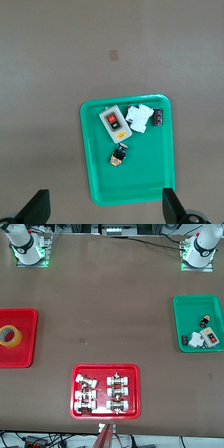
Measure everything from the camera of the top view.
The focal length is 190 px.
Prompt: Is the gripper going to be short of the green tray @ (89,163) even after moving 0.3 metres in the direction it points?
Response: Yep.

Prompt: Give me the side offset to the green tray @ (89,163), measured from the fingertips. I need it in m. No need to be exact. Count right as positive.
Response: -0.08

